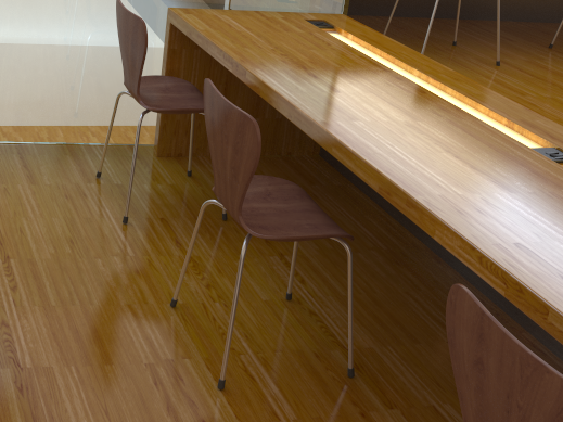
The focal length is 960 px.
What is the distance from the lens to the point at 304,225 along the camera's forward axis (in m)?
2.49

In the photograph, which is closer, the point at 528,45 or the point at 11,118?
the point at 11,118

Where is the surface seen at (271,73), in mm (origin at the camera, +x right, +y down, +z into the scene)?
(-30, -422, 2941)

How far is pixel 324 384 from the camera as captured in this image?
8.26ft

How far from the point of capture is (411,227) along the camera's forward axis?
3505 millimetres

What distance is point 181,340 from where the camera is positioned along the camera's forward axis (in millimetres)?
2600

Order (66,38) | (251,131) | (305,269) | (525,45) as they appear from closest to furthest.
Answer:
(251,131) < (305,269) < (66,38) < (525,45)

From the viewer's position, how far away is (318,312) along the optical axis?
286cm

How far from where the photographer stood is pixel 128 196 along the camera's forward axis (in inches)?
126

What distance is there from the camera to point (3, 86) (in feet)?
12.0

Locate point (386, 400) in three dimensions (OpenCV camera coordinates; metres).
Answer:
(0.26, 0.47, 2.49)

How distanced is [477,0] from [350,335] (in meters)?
3.42

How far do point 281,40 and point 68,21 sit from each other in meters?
0.87

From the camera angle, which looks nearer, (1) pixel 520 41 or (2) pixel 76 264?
(2) pixel 76 264

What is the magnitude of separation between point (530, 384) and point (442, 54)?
3339 millimetres

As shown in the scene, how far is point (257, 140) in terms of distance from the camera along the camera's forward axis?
218 cm

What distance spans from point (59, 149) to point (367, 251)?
132 centimetres

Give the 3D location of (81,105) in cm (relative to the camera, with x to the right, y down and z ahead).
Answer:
(-80, -42, 379)

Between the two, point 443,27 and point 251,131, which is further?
point 443,27

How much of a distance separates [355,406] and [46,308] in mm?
875

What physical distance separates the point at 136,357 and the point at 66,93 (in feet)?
5.22

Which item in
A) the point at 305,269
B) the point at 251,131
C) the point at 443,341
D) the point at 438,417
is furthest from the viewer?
the point at 305,269

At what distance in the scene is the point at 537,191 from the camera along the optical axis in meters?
2.27
